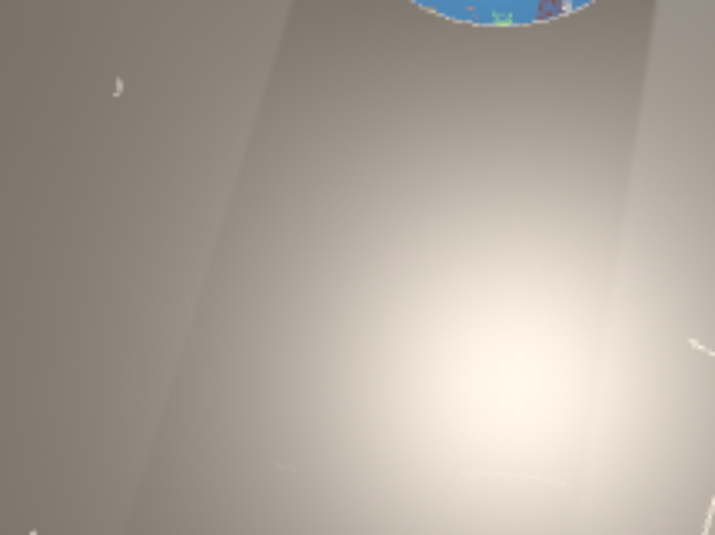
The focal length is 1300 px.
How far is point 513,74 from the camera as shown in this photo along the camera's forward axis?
0.250 meters

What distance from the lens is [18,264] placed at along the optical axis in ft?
0.835

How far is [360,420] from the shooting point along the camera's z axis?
240 millimetres

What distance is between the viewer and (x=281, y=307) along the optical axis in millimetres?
247

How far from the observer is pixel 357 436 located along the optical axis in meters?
0.240

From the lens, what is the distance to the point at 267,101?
0.255m

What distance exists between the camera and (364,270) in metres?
0.246
